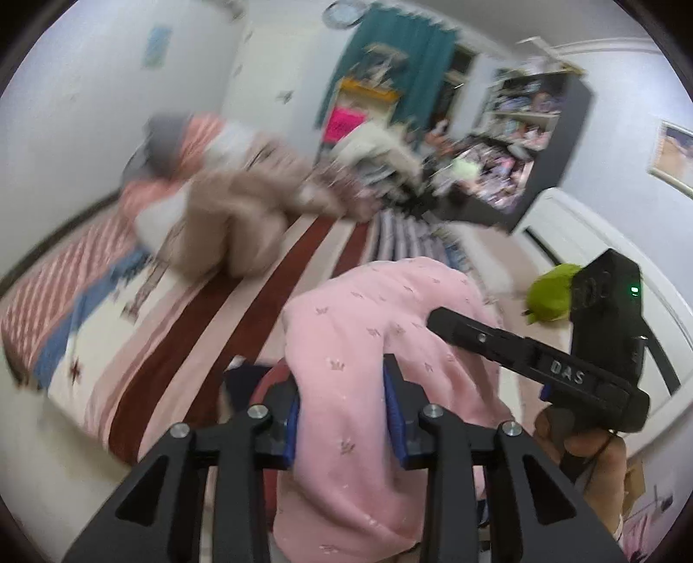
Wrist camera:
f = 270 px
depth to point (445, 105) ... 8 feet.
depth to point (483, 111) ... 7 feet.
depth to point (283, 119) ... 8 feet.
